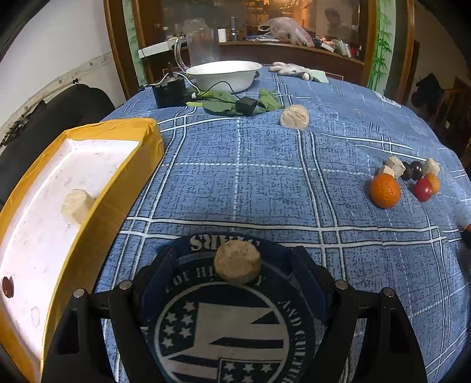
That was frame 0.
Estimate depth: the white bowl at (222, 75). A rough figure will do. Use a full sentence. The range from the camera to the white bowl at (222, 75) is 252mm.
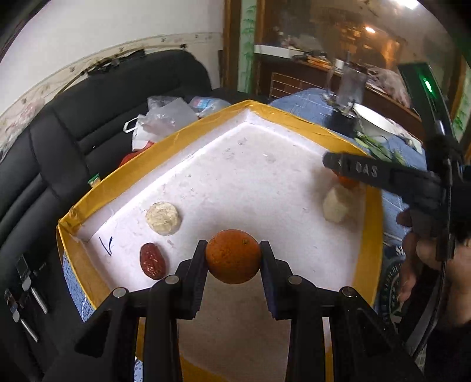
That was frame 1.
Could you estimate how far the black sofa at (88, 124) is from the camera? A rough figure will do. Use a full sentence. The black sofa at (88, 124) has a depth from the camera of 515mm.
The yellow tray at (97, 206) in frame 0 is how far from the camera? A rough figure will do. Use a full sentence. Measured from the camera, the yellow tray at (97, 206) in frame 0 is 101mm away.
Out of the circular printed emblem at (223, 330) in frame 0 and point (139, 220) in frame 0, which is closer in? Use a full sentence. Of the circular printed emblem at (223, 330) in frame 0 and point (139, 220) in frame 0, the shallower in depth is the circular printed emblem at (223, 330) in frame 0.
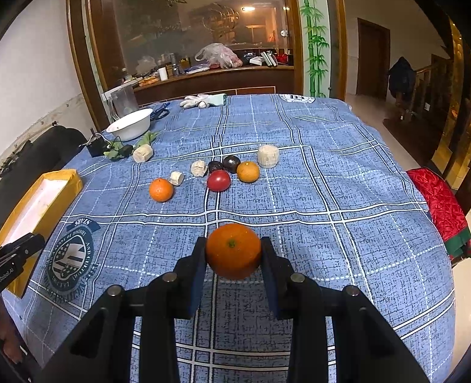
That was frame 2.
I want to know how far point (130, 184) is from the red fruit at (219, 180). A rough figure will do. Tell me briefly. Point (130, 184) and the red fruit at (219, 180) are 176mm apart.
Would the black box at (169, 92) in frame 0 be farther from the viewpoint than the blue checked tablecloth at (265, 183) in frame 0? Yes
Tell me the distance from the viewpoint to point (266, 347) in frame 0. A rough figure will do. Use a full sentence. In camera coordinates, point (266, 347) in frame 0 has a depth of 81mm.
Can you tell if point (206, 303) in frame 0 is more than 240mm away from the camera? No
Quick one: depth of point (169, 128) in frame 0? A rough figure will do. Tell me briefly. Point (169, 128) in frame 0 sits 226mm from the camera.
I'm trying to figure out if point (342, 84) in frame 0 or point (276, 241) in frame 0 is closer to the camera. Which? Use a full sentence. Point (342, 84) in frame 0 and point (276, 241) in frame 0 differ in depth, and the closer of them is point (276, 241) in frame 0.
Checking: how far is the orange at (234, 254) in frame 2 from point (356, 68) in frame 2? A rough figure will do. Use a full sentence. The real-world distance between the orange at (234, 254) in frame 2 and point (356, 68) in frame 2 is approximately 4746mm.
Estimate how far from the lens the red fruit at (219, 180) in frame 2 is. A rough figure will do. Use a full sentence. Seen from the camera, the red fruit at (219, 180) in frame 2 lies at a depth of 249mm.
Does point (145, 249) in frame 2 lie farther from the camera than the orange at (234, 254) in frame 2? Yes
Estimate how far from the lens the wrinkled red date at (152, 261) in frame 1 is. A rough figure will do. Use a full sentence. Looking through the camera, the wrinkled red date at (152, 261) in frame 1 is about 118mm away.
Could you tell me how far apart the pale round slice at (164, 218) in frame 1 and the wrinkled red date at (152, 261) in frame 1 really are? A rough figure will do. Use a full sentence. Taking depth into account, the pale round slice at (164, 218) in frame 1 and the wrinkled red date at (152, 261) in frame 1 are 38mm apart.
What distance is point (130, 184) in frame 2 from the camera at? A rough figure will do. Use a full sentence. Seen from the camera, point (130, 184) in frame 2 lies at a depth of 302mm.
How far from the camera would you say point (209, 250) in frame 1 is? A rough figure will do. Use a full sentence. Seen from the camera, point (209, 250) in frame 1 lies at a depth of 100mm.
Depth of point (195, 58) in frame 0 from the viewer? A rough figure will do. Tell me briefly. Point (195, 58) in frame 0 is at a depth of 339mm.
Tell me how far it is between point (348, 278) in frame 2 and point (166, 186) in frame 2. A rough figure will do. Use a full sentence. From point (348, 278) in frame 2 to point (166, 186) in frame 2 it is 251mm.
